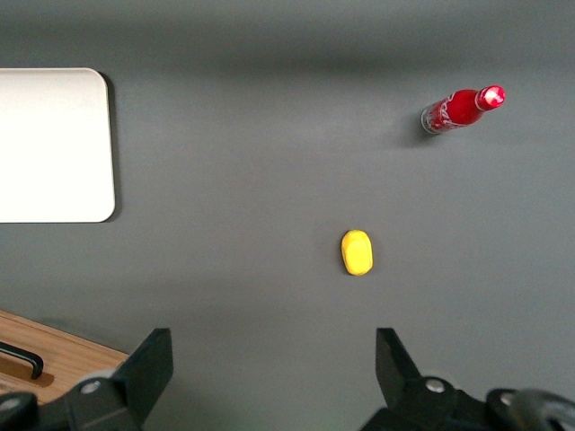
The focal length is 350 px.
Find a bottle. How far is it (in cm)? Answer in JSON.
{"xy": [460, 109], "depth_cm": 47.3}
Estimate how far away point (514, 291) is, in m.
0.639
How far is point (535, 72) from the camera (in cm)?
59.0
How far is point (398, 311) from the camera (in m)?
0.644
